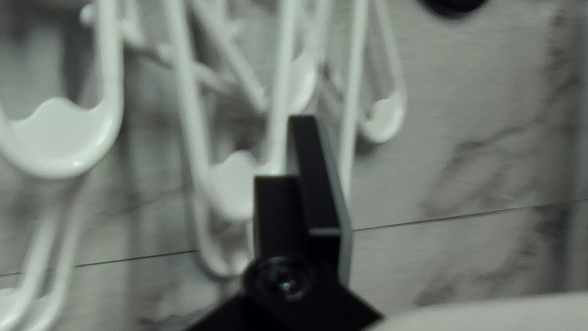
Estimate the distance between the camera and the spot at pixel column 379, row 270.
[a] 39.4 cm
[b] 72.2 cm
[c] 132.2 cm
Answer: [a] 39.4 cm
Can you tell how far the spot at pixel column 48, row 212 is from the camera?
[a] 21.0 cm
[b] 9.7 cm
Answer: [a] 21.0 cm
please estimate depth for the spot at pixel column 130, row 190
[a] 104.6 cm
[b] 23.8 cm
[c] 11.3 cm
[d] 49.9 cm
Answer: [b] 23.8 cm
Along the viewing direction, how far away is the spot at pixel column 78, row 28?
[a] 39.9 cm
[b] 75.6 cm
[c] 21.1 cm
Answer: [c] 21.1 cm
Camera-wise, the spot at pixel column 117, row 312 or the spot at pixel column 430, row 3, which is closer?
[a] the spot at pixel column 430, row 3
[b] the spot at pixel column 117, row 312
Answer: [b] the spot at pixel column 117, row 312
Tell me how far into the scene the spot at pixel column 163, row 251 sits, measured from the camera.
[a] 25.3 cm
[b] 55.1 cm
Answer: [a] 25.3 cm
